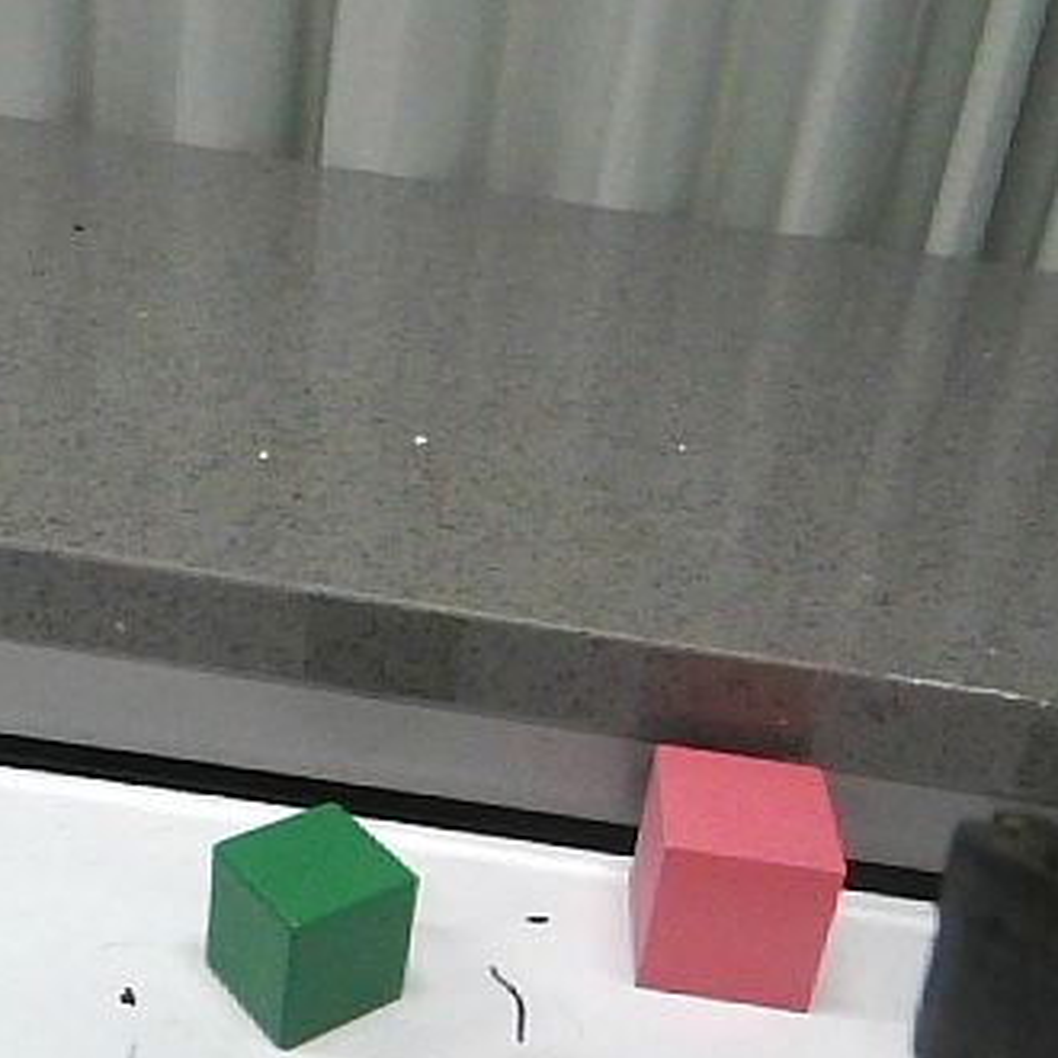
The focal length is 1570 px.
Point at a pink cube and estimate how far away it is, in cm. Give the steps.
Position in the image: (735, 864)
Opposite edges: (719, 995), (756, 760)
Span in the image = √((756 − 719)² + (995 − 760)²) = 238 px
Real span ≈ 8.1 cm
Depth = focal length × real span / span in the image = 1570 × 8.1 / 238 = 53.4 cm
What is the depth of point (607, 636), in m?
0.56
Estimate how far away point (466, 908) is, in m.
0.56
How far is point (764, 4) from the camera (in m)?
1.10
